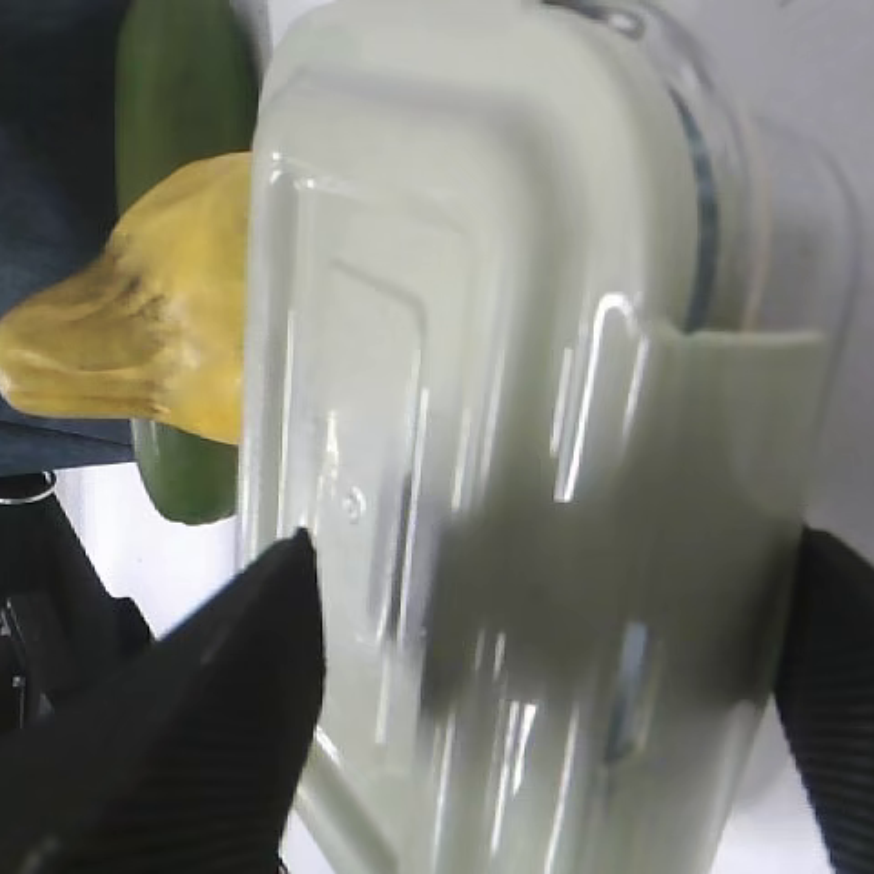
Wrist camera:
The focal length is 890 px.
Query: In this wrist-cam shot, is the green cucumber right of the fingers?
(A) No
(B) Yes
Result: (A) No
Query: Tool frame: the green cucumber's up/down offset from the tool axis?
(A) up 2.0 inches
(B) down 2.0 inches
Result: (A) up 2.0 inches
Query: What about the yellow pear, within 8.6 inches of the jaw tips?
(A) No
(B) Yes
Result: (B) Yes
